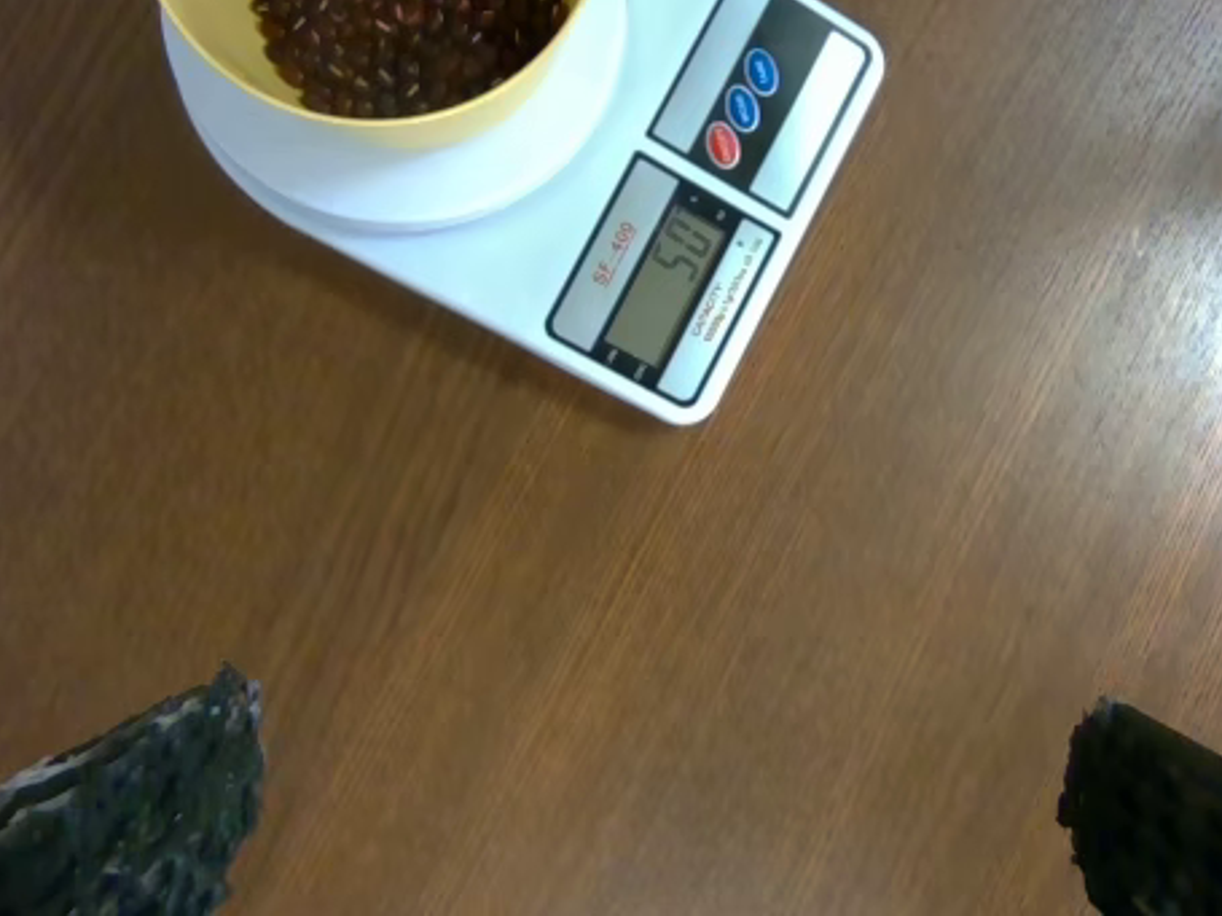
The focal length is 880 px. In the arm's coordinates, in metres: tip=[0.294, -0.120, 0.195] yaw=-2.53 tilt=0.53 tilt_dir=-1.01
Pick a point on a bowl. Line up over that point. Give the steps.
Bowl: at (208, 6)
Going straight down, the gripper lands at: (655, 578)
Gap right in the picture ≈ -0.125 m
Gap up in the picture ≈ 0.158 m
Picture right, in the arm's axes = (cos(yaw), sin(yaw)) = (cos(-2.53), sin(-2.53)) = (-0.819, -0.574)
Picture up, in the arm's axes = (-sin(yaw), cos(yaw)) = (0.574, -0.819)
Move = gap right · picture right + gap up · picture up = -0.125 · (-0.819, -0.574) + 0.158 · (0.574, -0.819) = (0.193, -0.058) m
Target = tip + move = (0.294, -0.120) + (0.193, -0.058) = (0.487, -0.178) m
Length of the move = √(0.193² + (-0.058)²) = 0.202 m
Lined up to begin with (within 0.02 m)? 0.202 ≥ 0.02, so no
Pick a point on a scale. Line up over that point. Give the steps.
Scale: at (597, 229)
Going straight down, the gripper lands at: (655, 578)
Gap right in the picture ≈ -0.021 m
Gap up in the picture ≈ 0.114 m
Picture right, in the arm's axes = (cos(yaw), sin(yaw)) = (cos(-2.53), sin(-2.53)) = (-0.819, -0.574)
Picture up, in the arm's axes = (-sin(yaw), cos(yaw)) = (0.574, -0.819)
Move = gap right · picture right + gap up · picture up = -0.021 · (-0.819, -0.574) + 0.114 · (0.574, -0.819) = (0.083, -0.081) m
Target = tip + move = (0.294, -0.120) + (0.083, -0.081) = (0.377, -0.201) m
Length of the move = √(0.083² + (-0.081)²) = 0.116 m
Lined up to begin with (within 0.02 m)? 0.116 ≥ 0.02, so no
